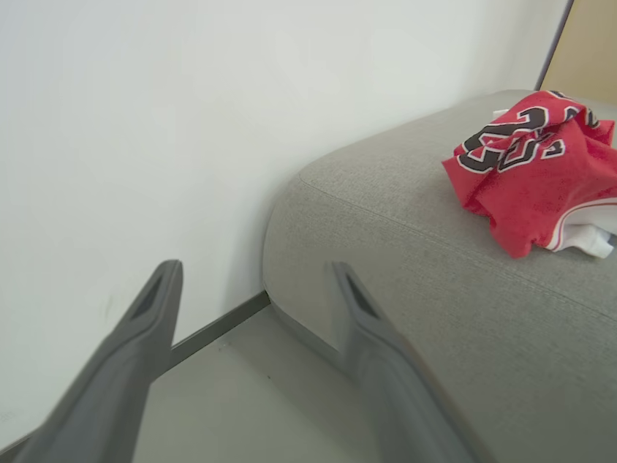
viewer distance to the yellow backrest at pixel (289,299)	Not found
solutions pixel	Not in frame
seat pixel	(450,295)
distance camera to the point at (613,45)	128.9 cm
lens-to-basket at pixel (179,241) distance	Basket not found
